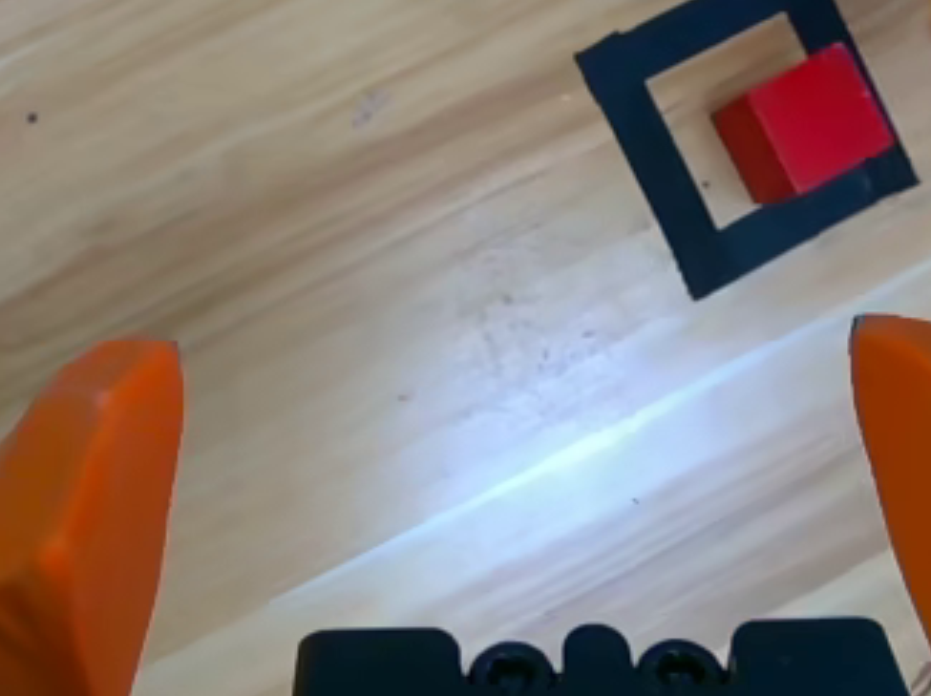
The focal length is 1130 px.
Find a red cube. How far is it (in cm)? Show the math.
Location: (800, 130)
Edge pixels: (736, 164), (870, 91)
Size in pixels = sqrt((870 - 736)^2 + (164 - 91)^2) = 153 px
True size ≈ 5.2 cm
Distance = focal length * true size / size in pixels = 1130 * 5.2 / 153 = 38.4 cm
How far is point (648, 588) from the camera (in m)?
0.421
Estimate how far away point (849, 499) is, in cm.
42.9
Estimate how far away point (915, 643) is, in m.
0.430
